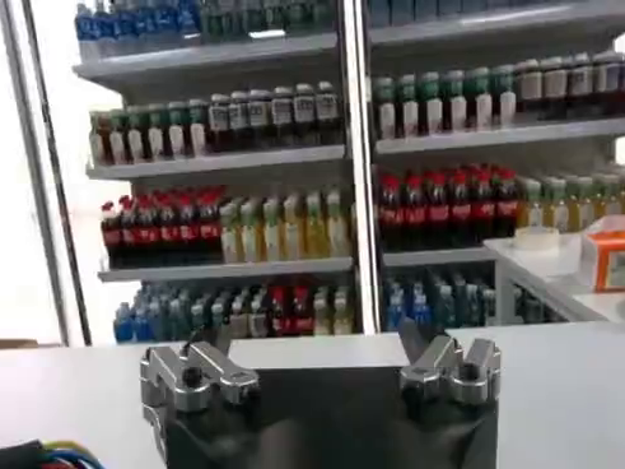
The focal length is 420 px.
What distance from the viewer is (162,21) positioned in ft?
4.593

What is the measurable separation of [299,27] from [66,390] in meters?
1.241

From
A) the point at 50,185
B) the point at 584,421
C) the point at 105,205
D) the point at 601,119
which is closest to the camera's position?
the point at 584,421

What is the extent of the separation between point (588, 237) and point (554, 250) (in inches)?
10.31

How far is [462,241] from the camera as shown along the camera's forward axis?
135.2 cm

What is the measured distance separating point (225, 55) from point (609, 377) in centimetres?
130.7

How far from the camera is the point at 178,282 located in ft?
5.524

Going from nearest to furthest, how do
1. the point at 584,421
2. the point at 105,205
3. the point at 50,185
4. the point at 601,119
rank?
the point at 584,421 < the point at 601,119 < the point at 105,205 < the point at 50,185

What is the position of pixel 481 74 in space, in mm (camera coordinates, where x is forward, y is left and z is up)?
(1303, -518, 489)

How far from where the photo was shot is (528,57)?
59.51 inches

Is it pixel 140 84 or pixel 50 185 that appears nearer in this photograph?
pixel 140 84

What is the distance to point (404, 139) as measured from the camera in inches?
51.77

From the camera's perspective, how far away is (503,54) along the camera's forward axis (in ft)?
4.937

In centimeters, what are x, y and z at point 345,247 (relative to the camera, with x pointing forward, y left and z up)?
(139.0, -10.7, -4.4)

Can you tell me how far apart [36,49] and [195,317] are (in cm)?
98.6

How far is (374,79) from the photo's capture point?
1.316m

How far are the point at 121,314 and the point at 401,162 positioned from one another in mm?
1174

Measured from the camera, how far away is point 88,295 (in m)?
2.172

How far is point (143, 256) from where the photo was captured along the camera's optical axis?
149.3 centimetres

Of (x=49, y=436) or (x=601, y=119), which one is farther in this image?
(x=601, y=119)

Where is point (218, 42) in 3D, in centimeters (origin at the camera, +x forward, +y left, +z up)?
(141.7, 31.7, 64.2)

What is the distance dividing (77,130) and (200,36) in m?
0.997

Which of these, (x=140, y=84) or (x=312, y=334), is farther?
(x=140, y=84)
